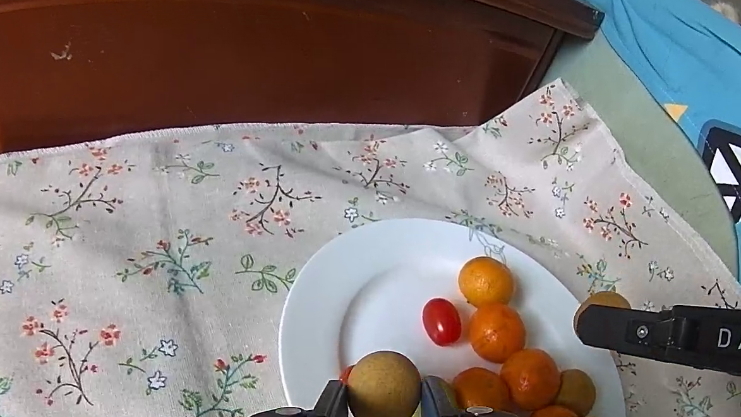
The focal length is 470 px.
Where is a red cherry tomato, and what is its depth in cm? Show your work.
Pixel: (441, 320)
Edge pixels: (434, 298), (449, 345)
Apparent size = √((449 − 434)² + (345 − 298)²) = 49 px
Physical size ≈ 2.6 cm
Depth = focal length × physical size ÷ apparent size = 470 × 2.6 ÷ 49 = 24.9 cm
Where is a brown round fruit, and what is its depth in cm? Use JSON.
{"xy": [575, 392], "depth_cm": 23.5}
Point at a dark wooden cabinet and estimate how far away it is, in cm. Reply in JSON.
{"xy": [236, 43], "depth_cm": 26.6}
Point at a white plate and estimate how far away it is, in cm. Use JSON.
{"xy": [323, 308], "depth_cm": 23.7}
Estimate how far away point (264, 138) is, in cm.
31.8
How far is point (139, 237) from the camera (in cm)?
23.8
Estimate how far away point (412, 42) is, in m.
0.31
